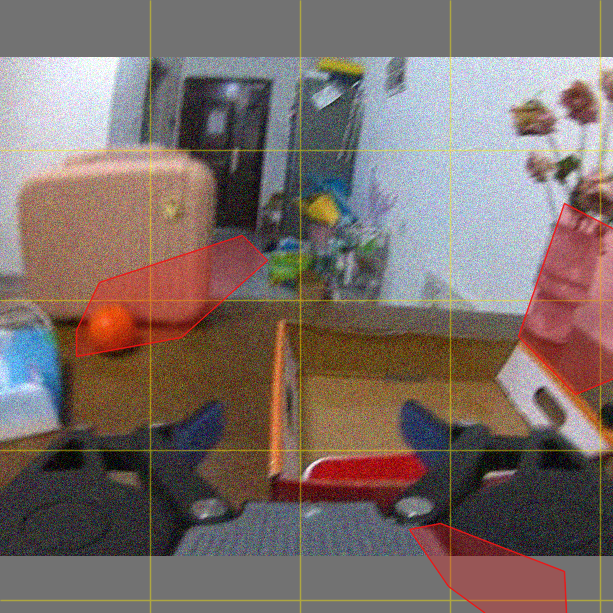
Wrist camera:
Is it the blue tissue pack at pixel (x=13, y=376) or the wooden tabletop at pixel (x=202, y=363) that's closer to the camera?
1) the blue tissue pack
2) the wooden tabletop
1

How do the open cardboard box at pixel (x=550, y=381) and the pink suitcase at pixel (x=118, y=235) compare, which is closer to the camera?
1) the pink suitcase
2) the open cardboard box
2

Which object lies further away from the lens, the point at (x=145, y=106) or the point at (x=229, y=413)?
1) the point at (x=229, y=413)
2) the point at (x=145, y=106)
2

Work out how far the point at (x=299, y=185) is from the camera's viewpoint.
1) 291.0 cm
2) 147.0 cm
1

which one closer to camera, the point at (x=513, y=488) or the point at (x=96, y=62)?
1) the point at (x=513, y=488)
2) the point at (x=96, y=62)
1

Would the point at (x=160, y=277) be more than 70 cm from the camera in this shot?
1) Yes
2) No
2

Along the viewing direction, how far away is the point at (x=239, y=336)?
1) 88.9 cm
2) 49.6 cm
2

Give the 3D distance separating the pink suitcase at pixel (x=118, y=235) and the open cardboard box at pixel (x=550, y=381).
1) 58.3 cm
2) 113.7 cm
1

